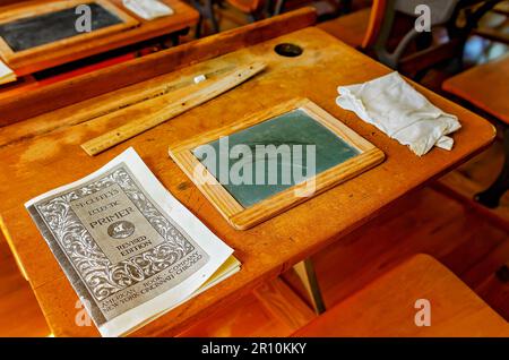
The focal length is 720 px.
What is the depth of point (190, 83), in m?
0.982
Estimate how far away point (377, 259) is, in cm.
133.5
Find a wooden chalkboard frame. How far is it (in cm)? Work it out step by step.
Pixel: (284, 196)
Endpoints: (193, 180), (377, 148)
Size in pixels = √((377 − 193)² + (180 − 148)²) = 187 px
Actual size ≈ 21.3 cm
Distance from the camera = focal length × actual size ÷ size in pixels = 720 × 21.3 ÷ 187 = 82.0 cm
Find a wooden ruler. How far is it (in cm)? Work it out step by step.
Pixel: (174, 108)
Endpoints: (86, 151), (262, 62)
Size in pixels = √((262 − 86)² + (151 − 62)²) = 197 px
Actual size ≈ 25.9 cm
Distance from the camera = focal length × actual size ÷ size in pixels = 720 × 25.9 ÷ 197 = 94.7 cm
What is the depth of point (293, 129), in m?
0.889
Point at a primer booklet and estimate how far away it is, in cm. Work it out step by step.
Pixel: (129, 243)
Endpoints: (39, 196), (204, 289)
Size in pixels = √((204 − 39)² + (289 − 196)²) = 189 px
Actual size ≈ 20.0 cm
Distance from the camera = focal length × actual size ÷ size in pixels = 720 × 20.0 ÷ 189 = 76.2 cm
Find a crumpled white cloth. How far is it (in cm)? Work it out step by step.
Pixel: (399, 112)
Endpoints: (339, 86), (453, 140)
Size in pixels = √((453 − 339)² + (140 − 86)²) = 126 px
Actual size ≈ 16.0 cm
Distance from the camera = focal length × actual size ÷ size in pixels = 720 × 16.0 ÷ 126 = 91.4 cm
